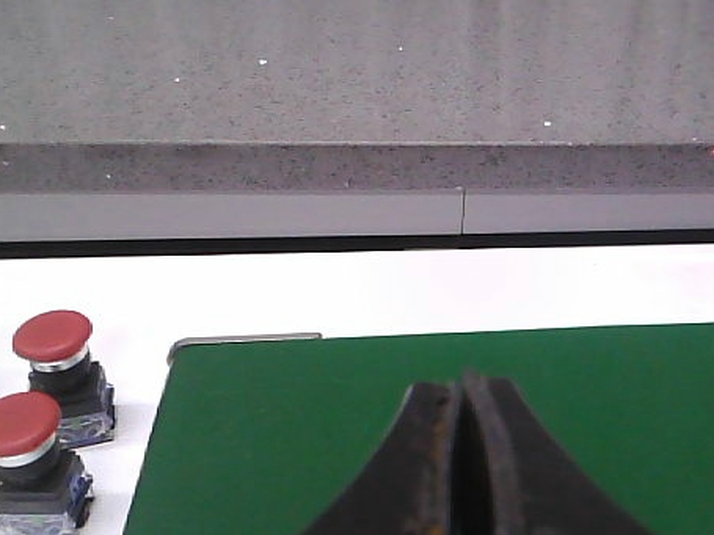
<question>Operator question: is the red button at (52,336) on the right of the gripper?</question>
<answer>no</answer>
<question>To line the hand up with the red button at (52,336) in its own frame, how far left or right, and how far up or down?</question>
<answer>left by 20.6 centimetres, down by 11.0 centimetres</answer>
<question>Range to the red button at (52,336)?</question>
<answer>40.7 centimetres</answer>
